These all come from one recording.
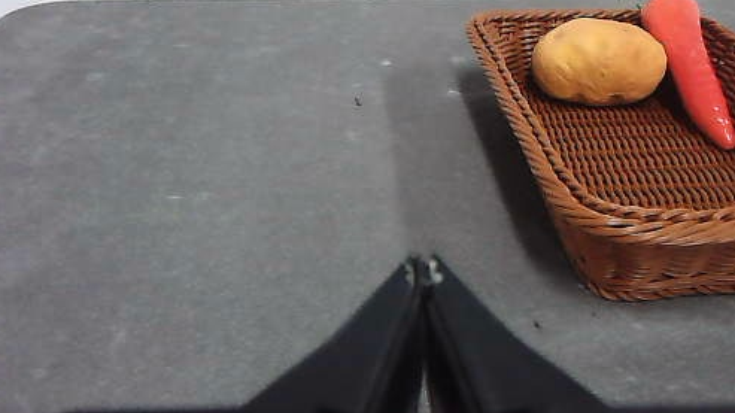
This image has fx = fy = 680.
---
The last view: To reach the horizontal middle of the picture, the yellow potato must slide left.
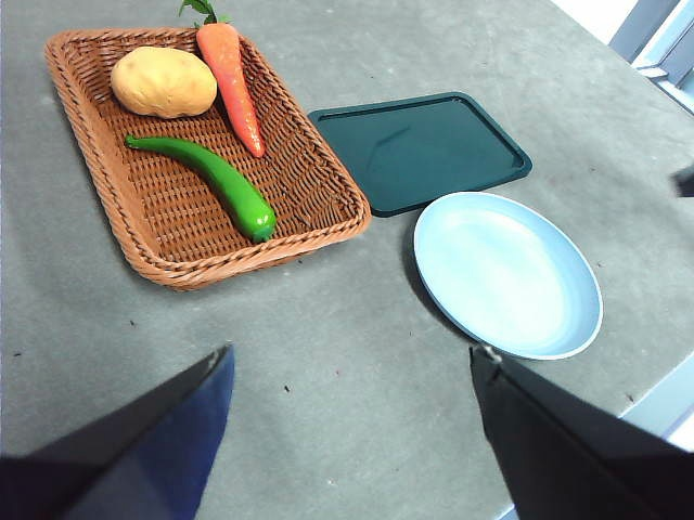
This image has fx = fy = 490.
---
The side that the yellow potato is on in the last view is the left.
